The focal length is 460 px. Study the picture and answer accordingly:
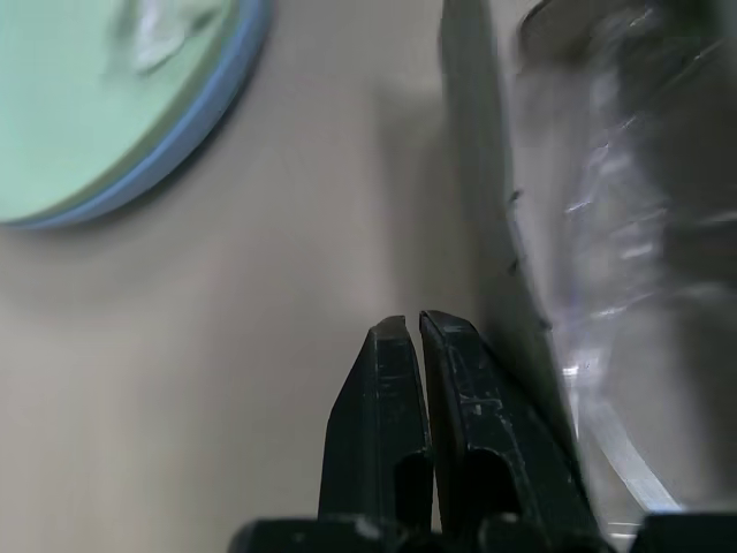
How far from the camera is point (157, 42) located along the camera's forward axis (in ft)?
0.618

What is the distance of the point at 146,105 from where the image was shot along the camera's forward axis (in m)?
0.178

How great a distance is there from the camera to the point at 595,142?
112 mm

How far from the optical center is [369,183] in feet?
0.505

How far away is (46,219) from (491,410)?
20.6cm

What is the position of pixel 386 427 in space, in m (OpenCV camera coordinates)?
(0.002, 0.020, 0.062)

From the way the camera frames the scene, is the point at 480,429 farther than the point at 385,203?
No

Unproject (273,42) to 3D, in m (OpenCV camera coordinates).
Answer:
(-0.038, -0.095, 0.177)

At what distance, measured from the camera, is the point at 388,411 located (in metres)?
0.064

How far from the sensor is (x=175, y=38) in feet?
0.602

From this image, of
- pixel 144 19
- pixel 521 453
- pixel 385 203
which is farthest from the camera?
pixel 144 19

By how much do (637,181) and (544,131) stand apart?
0.025 meters

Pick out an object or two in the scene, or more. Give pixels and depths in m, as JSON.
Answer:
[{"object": "light blue plate", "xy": [189, 130], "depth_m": 0.176}]

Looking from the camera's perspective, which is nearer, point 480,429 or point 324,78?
point 480,429

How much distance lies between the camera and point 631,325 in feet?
0.352

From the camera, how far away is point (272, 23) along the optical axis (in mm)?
179

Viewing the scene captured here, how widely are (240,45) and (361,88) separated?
55 mm
